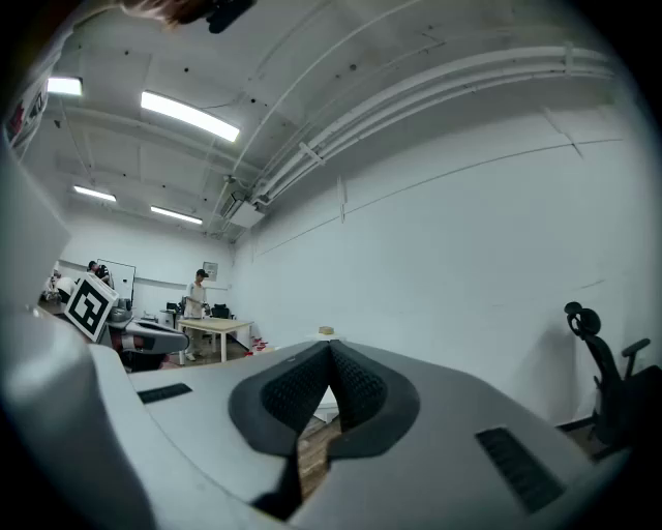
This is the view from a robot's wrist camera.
Prompt: How far would I have to move to get from the surface at (220, 144) to the surface at (301, 241) in a straight line? [m] Reply in plain English.
Response: Just about 2.18 m.

Prompt: What's the distance from my viewpoint to the surface at (333, 276)? [m] Reply in plain English.
Response: Its depth is about 1.75 m.

Prompt: What distance separates the surface at (220, 144) from the camera? [m] Reply in plain English.
Response: Looks like 1.89 m.

